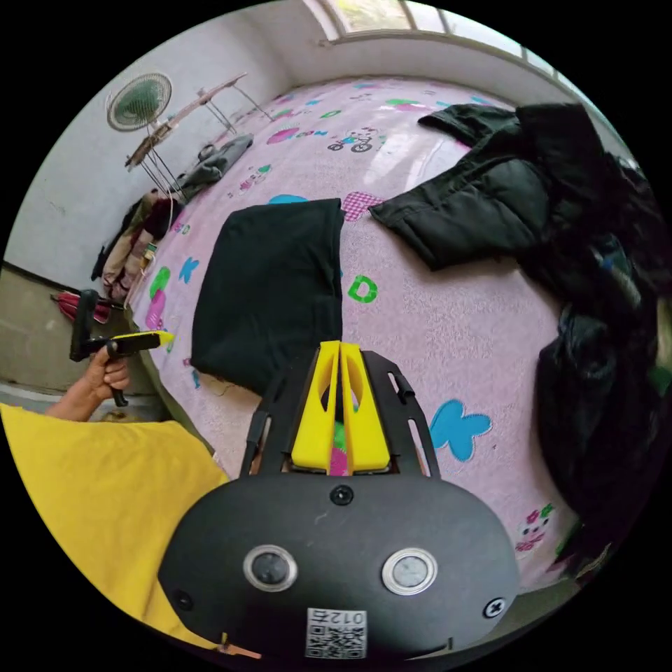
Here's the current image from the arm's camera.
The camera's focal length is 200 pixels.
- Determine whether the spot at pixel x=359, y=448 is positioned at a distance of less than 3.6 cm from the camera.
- no
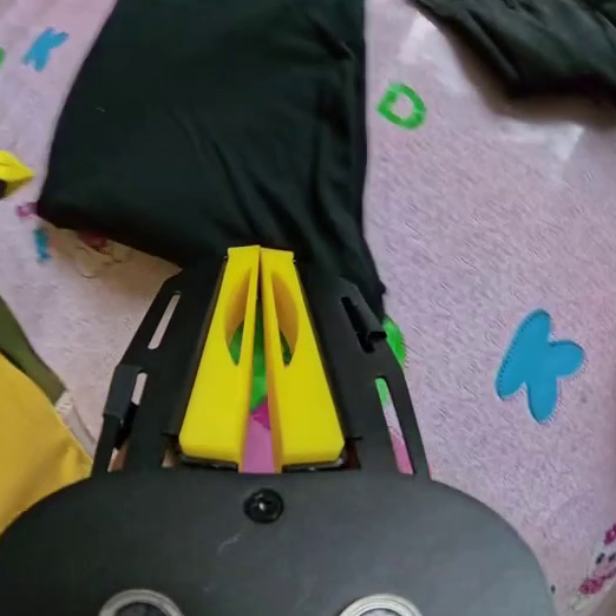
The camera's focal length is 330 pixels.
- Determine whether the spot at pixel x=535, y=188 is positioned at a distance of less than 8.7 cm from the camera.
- no
